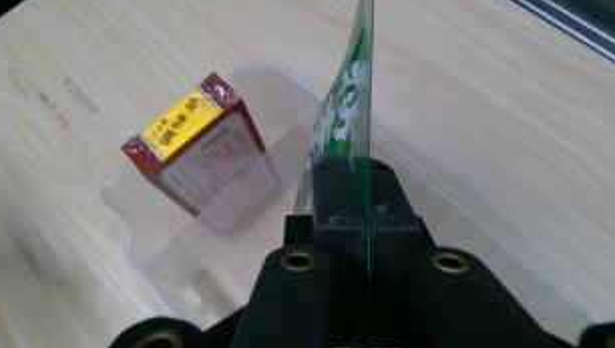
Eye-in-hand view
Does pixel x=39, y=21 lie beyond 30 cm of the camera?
Yep.

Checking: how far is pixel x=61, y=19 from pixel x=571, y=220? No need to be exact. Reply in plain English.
A straight line from pixel x=61, y=19 to pixel x=571, y=220 would be 47 cm long.

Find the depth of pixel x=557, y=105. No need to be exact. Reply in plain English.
The camera sees pixel x=557, y=105 at a depth of 32 cm.

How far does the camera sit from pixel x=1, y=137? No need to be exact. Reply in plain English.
Pixel x=1, y=137 sits 37 cm from the camera.

